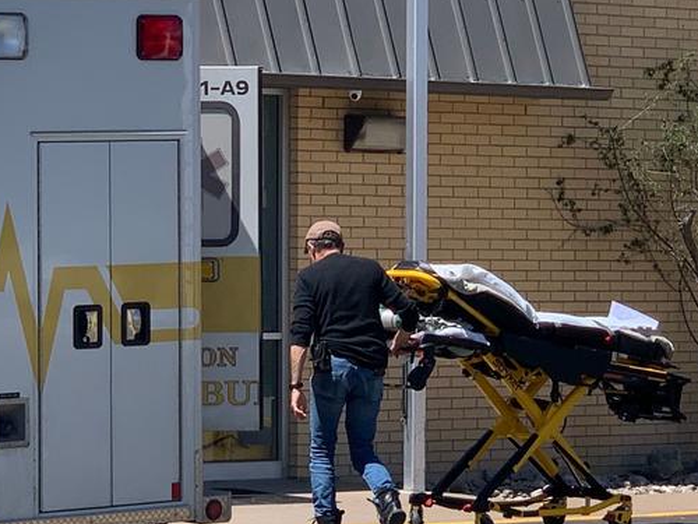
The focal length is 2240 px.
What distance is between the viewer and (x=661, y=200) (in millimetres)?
19238

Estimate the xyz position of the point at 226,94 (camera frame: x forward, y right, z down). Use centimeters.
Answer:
(1182, -64, -88)

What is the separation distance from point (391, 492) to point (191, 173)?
303cm

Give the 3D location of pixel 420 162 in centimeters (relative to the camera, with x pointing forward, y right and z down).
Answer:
(1563, 50, -69)

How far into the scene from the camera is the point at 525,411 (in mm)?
14277

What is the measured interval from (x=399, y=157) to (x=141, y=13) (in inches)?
285

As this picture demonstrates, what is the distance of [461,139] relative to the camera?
1851 centimetres

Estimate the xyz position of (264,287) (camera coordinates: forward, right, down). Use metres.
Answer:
(17.76, -0.67, 0.20)

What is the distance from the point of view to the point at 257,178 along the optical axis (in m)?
11.8

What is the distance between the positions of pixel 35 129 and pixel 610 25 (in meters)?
9.52

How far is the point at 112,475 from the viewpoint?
10.9m

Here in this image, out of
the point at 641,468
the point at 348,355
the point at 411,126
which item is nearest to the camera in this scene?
the point at 348,355

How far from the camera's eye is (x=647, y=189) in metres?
19.1

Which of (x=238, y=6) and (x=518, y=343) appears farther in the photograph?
(x=238, y=6)

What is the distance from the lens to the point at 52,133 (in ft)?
35.1

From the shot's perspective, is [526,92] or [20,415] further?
[526,92]

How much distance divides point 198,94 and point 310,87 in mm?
5807

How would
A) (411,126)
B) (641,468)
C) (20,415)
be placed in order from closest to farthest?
(20,415), (411,126), (641,468)

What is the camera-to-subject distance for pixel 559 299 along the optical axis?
19036 millimetres

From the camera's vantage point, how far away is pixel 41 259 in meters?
10.7

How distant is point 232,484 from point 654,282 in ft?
14.4

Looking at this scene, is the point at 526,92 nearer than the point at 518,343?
No

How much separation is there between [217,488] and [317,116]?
9.90ft
